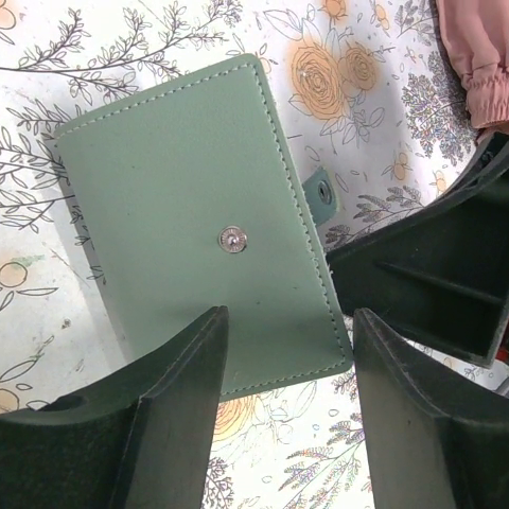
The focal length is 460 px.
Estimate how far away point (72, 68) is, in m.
0.17
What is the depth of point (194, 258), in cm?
14.8
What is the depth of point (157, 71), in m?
0.19
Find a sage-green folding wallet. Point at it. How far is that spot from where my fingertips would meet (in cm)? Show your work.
Where the fingertips would meet: pixel (291, 316), depth: about 14.9 cm
Sage-green folding wallet: pixel (175, 156), depth: about 14.3 cm
Forward = object depth - fingertip depth = 14.3 - 14.9 = -0.6 cm
Right of the fingertips: about -3.6 cm
Down from the fingertips: about -5.1 cm
Straight-line distance = sqrt(forward^2 + right^2 + down^2) = sqrt((-0.6)^2 + (-3.6)^2 + (-5.1)^2) = 6.3 cm
